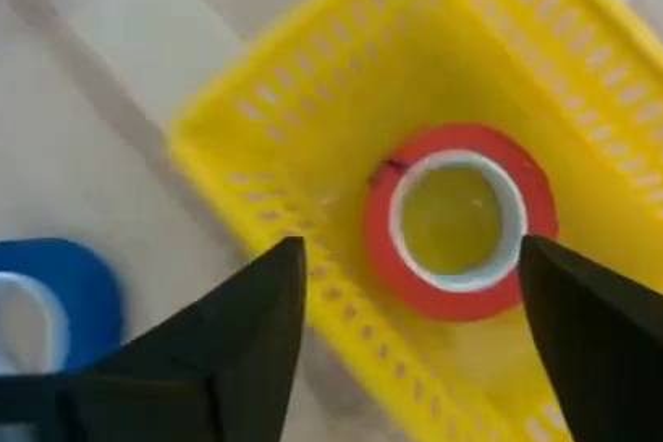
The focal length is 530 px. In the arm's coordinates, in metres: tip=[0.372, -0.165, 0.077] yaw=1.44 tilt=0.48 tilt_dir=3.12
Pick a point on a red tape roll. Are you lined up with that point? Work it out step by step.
Red tape roll: at (460, 217)
Going straight down, the gripper lands at: (420, 255)
Gap right in the image ≈ 0.013 m
Gap up in the image ≈ 0.013 m
Image right, in the arm's axes = (cos(yaw), sin(yaw)) = (cos(1.44), sin(1.44)) = (0.130, 0.991)
Image up, in the arm's axes = (-sin(yaw), cos(yaw)) = (-0.991, 0.130)
Move = gap right × image right + gap up × image up = 0.013 × (0.130, 0.991) + 0.013 × (-0.991, 0.130) = (-0.011, 0.015) m
Target = tip + move = (0.372, -0.165) + (-0.011, 0.015) = (0.361, -0.150) m
Distance to move = √((-0.011)² + 0.015²) = 0.019 m
Lined up (within 0.02 m)? 0.019 < 0.02, so yes
